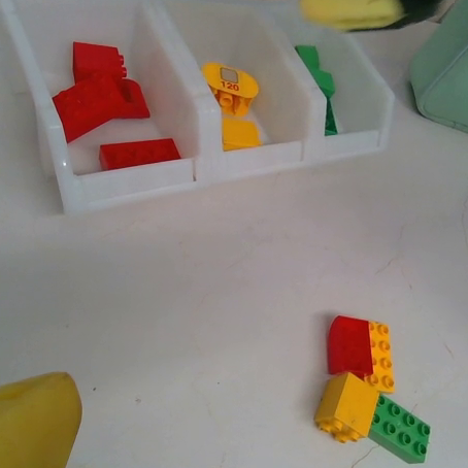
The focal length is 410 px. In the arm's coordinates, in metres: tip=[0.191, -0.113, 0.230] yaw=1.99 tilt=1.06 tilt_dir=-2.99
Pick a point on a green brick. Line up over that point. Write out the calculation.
Green brick: at (402, 433)
Where the gripper would land: (139, 453)
Gap right in the picture ≈ 0.203 m
Gap up in the picture ≈ 0.018 m
Picture right, in the arm's axes = (cos(yaw), sin(yaw)) = (cos(1.99), sin(1.99)) = (-0.407, 0.913)
Picture up, in the arm's axes = (-sin(yaw), cos(yaw)) = (-0.913, -0.407)
Move = gap right × picture right + gap up × picture up = 0.203 × (-0.407, 0.913) + 0.018 × (-0.913, -0.407) = (-0.099, 0.178) m
Target = tip + move = (0.191, -0.113) + (-0.099, 0.178) = (0.092, 0.065) m
Distance to move = √((-0.099)² + 0.178²) = 0.204 m
Already lined up (within 0.02 m)? 0.204 ≥ 0.02, so no
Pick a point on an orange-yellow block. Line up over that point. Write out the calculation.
Orange-yellow block: at (345, 412)
Where the gripper would land: (139, 453)
Gap right in the picture ≈ 0.143 m
Gap up in the picture ≈ 0.029 m
Picture right, in the arm's axes = (cos(yaw), sin(yaw)) = (cos(1.99), sin(1.99)) = (-0.407, 0.913)
Picture up, in the arm's axes = (-sin(yaw), cos(yaw)) = (-0.913, -0.407)
Move = gap right × picture right + gap up × picture up = 0.143 × (-0.407, 0.913) + 0.029 × (-0.913, -0.407) = (-0.085, 0.119) m
Target = tip + move = (0.191, -0.113) + (-0.085, 0.119) = (0.106, 0.006) m
Distance to move = √((-0.085)² + 0.119²) = 0.146 m
Already lined up (within 0.02 m)? 0.146 ≥ 0.02, so no
